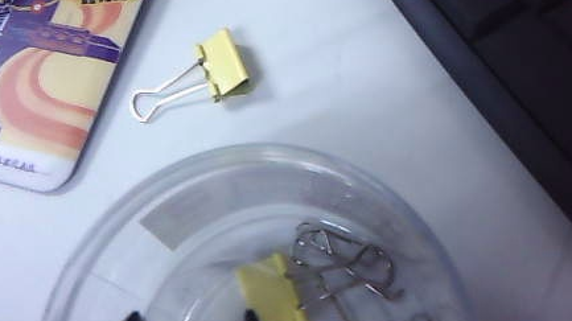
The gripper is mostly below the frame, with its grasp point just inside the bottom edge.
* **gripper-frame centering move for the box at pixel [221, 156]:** 0.5 cm left; 5.7 cm down
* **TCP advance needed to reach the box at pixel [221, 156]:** 11.4 cm
